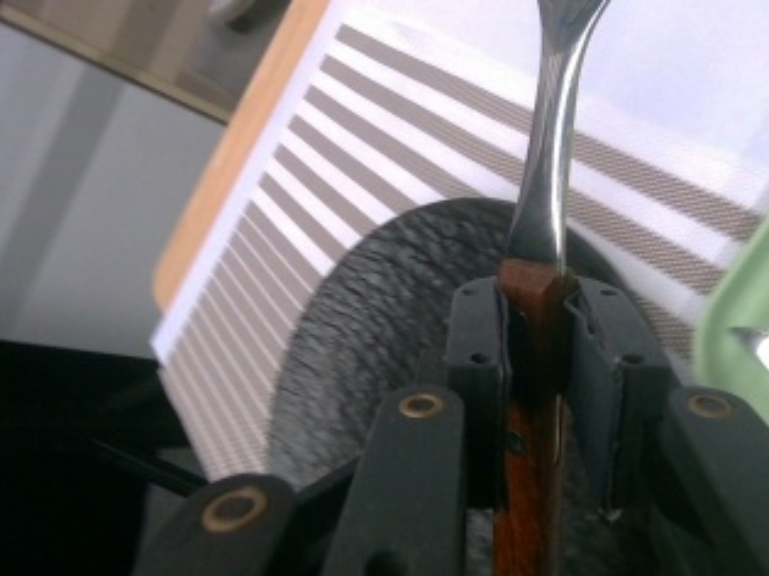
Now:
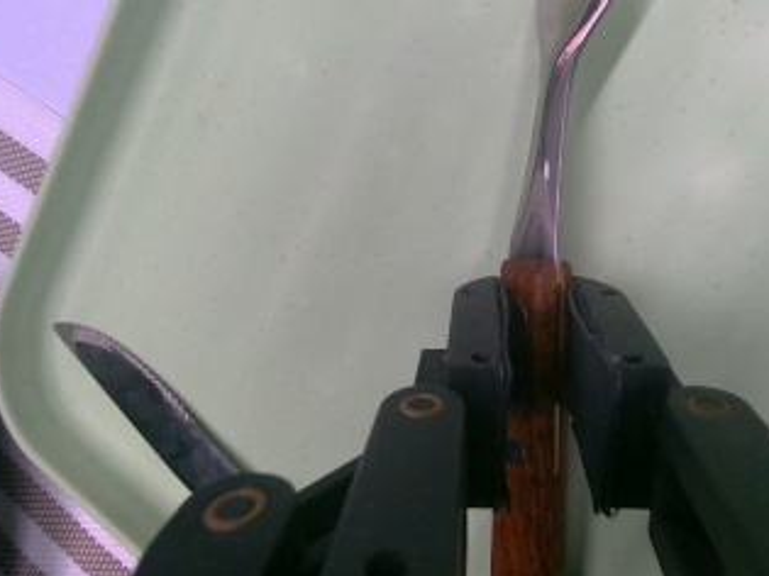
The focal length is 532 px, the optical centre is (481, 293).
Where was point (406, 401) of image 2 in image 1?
on the gripper
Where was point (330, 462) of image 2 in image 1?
out of view
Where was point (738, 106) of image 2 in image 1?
out of view
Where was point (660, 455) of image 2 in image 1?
on the gripper
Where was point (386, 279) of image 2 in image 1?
out of view
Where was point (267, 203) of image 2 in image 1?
out of view
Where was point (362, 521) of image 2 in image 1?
on the gripper
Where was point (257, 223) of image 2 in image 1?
out of view
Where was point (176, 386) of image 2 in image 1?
out of view
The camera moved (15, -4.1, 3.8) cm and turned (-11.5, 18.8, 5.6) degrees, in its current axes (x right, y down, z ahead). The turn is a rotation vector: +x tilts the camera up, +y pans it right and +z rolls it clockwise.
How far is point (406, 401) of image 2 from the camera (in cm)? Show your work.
Match in image 1: it moves with the camera, so can't triangulate
Depth ≈ 7.3 cm
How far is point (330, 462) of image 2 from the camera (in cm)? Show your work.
Match in image 1: out of view, so can't triangulate
Depth ≈ 13.4 cm
